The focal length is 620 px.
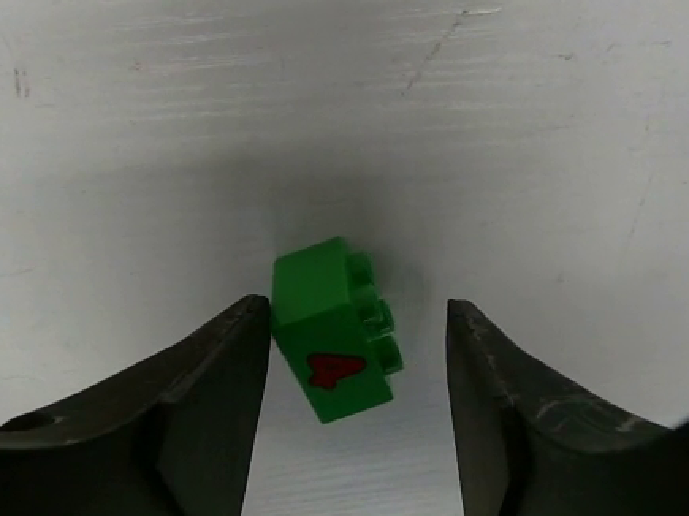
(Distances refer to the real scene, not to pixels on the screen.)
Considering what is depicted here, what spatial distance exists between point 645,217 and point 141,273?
13.7cm

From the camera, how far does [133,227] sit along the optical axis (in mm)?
159

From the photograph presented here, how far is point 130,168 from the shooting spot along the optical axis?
0.15m

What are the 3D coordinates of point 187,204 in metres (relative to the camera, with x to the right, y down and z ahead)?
(-0.039, -0.013, 0.157)

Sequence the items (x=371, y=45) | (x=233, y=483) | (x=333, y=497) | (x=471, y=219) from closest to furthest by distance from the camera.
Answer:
(x=233, y=483), (x=371, y=45), (x=471, y=219), (x=333, y=497)

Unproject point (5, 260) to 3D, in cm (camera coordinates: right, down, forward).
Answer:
(-8.6, 0.1, 16.2)

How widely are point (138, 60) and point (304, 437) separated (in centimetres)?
12.2

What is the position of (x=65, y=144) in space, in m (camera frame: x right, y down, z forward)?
(-0.065, -0.027, 0.148)

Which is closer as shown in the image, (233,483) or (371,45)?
(233,483)

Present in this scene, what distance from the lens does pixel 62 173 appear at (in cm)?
15.1

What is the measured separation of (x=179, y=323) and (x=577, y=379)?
12.2cm

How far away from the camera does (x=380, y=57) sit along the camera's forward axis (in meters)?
0.14

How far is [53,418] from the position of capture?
0.258 ft

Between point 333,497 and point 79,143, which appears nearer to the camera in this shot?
point 79,143

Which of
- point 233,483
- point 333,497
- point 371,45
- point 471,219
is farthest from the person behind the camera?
point 333,497

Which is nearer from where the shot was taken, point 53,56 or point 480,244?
point 53,56

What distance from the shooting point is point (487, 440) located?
3.50 inches

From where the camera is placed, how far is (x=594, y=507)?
5.0cm

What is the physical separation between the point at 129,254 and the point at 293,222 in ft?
0.14

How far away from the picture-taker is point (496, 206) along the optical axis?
162 mm

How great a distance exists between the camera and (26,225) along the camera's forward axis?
0.517 ft

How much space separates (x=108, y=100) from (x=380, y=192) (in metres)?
0.07

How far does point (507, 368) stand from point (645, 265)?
9.9cm
